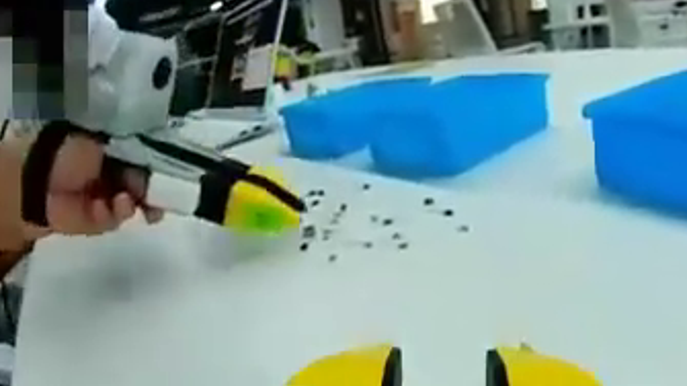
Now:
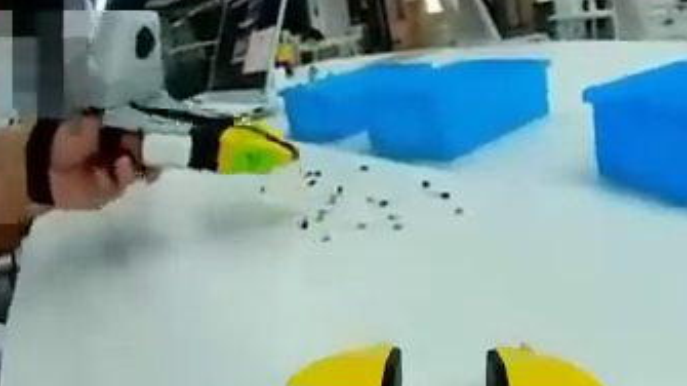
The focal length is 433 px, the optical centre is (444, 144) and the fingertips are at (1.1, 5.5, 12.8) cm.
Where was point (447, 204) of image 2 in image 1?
[451, 221]
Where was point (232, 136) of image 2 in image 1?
[242, 189]
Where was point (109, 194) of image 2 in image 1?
[107, 224]
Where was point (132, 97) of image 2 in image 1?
[140, 128]
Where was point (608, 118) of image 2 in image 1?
[606, 132]
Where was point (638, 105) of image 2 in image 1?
[637, 119]
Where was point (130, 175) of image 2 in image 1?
[128, 210]
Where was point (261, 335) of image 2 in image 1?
[266, 349]
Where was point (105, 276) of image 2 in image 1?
[111, 297]
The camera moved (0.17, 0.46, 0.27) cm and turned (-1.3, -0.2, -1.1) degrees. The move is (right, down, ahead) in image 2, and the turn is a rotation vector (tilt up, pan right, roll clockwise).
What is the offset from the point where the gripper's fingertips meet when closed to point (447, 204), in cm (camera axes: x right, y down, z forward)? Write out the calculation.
In image 1: (451, 221)
Lens distortion: small
Corrected for the turn = (451, 221) rotated by (1.3, 0.2, 1.1) degrees = (451, 211)
Disparity in y = 211 - 204 = 7 px, too small to triangulate
Depth by eye ≈ 26.6 cm
Right of the camera = (x - centre x) · depth / focal length = (447 - 444) · 26.6 / 433 = 0.2 cm
Down from the camera = (y - centre y) · depth / focal length = (204 - 144) · 26.6 / 433 = 3.7 cm
Offset = (right, down, depth) - fingertips = (0.2, 3.7, 26.6) - (1.1, 5.5, 12.8) = (-0.9, -1.8, 13.8) cm
Between the fingers? no
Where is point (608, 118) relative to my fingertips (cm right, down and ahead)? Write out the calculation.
In image 1: (606, 132)
Lens distortion: small
Corrected for the turn = (606, 132) rotated by (1.3, 0.2, 1.1) degrees = (608, 125)
Disparity in y = 125 - 118 = 7 px, too small to triangulate
Depth by eye ≈ 25.1 cm
Right of the camera ≈ 10.0 cm
Down from the camera ≈ -1.6 cm
Offset = (right, down, depth) - fingertips = (10.0, -1.6, 25.1) - (1.1, 5.5, 12.8) = (8.9, -7.1, 12.3) cm
Between the fingers? no
